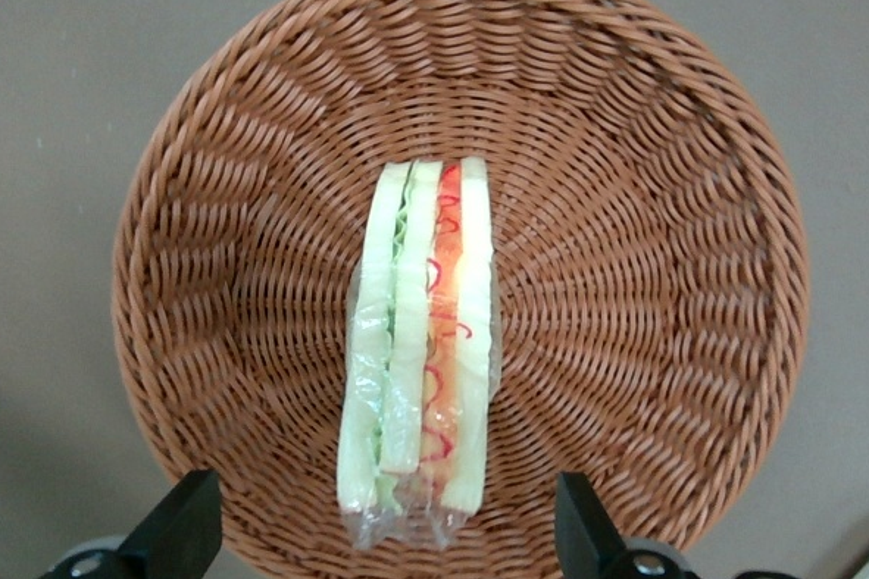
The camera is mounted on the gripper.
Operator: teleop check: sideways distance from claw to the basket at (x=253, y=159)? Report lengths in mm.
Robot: left by 70 mm
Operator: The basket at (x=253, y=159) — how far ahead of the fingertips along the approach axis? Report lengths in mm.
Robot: 114 mm
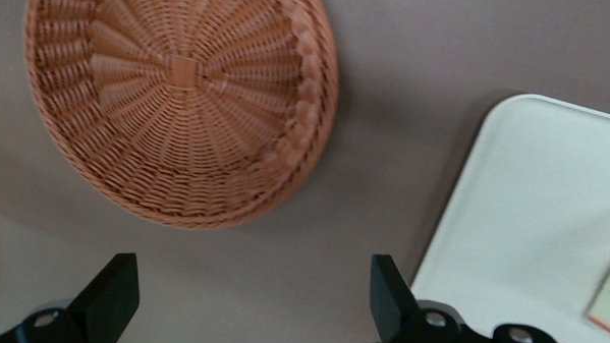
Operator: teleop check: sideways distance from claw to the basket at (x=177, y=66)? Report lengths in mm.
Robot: left by 91 mm
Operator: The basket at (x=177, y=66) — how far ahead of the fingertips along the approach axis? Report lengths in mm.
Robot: 230 mm
